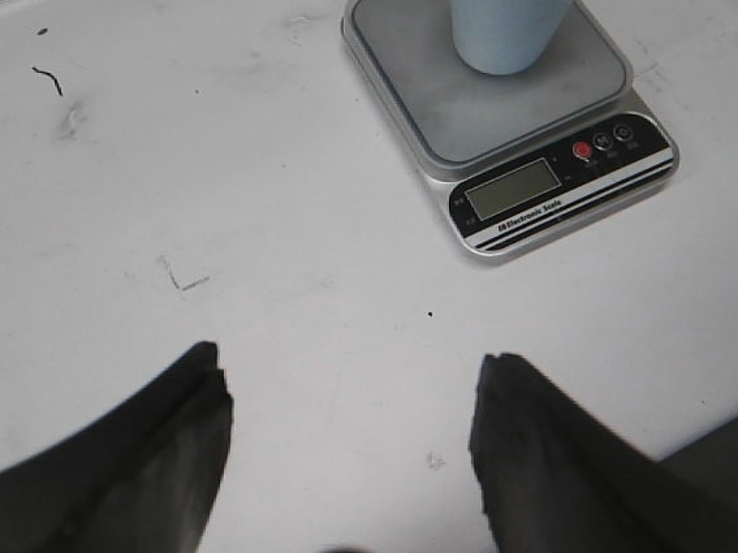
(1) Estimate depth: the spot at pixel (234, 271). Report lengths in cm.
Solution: about 38.8 centimeters
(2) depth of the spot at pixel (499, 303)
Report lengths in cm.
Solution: about 37.7 centimeters
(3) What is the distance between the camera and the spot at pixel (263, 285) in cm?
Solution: about 38.5 centimeters
